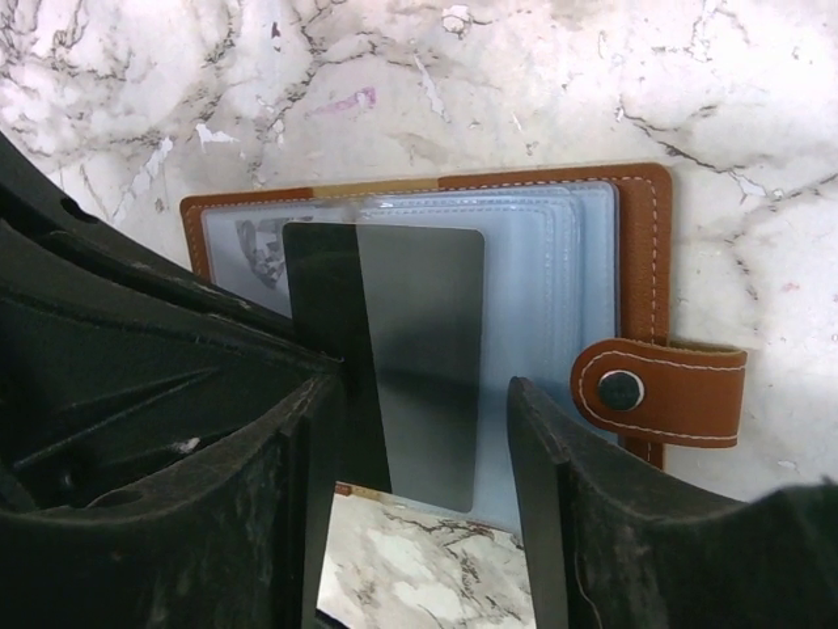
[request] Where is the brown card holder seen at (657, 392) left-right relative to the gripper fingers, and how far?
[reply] right: 5.1 centimetres
